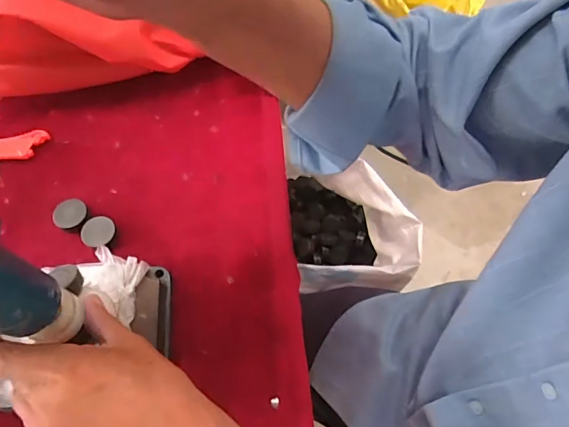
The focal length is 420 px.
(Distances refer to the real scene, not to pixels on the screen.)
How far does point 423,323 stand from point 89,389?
39.7cm

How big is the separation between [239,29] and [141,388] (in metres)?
0.219

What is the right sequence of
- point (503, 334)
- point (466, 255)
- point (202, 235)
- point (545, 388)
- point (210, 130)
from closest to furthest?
point (545, 388) → point (503, 334) → point (202, 235) → point (210, 130) → point (466, 255)

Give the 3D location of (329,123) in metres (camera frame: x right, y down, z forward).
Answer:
(0.032, -0.064, 0.300)

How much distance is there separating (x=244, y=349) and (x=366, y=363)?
20.3 centimetres

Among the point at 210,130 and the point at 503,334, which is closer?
the point at 503,334

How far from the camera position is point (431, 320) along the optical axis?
0.525 meters

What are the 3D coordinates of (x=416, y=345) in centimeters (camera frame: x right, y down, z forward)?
(15.9, 15.8, 51.1)

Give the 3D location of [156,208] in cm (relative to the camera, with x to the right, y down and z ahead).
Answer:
(-13.4, -0.5, 44.4)

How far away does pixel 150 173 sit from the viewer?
0.460 metres

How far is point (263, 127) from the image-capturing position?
48.0 cm

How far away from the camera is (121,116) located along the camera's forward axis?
0.488 metres

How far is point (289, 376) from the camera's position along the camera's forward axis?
14.97 inches

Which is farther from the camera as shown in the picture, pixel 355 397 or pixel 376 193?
pixel 376 193

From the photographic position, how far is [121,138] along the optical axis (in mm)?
476

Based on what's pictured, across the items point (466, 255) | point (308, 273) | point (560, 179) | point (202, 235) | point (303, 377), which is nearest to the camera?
point (560, 179)

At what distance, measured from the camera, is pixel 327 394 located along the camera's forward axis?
1.778 ft

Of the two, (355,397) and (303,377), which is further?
(355,397)

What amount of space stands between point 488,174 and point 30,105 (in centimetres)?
49.2

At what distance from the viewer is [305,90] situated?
27.4 cm

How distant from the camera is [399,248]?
66.5 cm

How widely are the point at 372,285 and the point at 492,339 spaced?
300 mm

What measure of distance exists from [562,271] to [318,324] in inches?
12.79
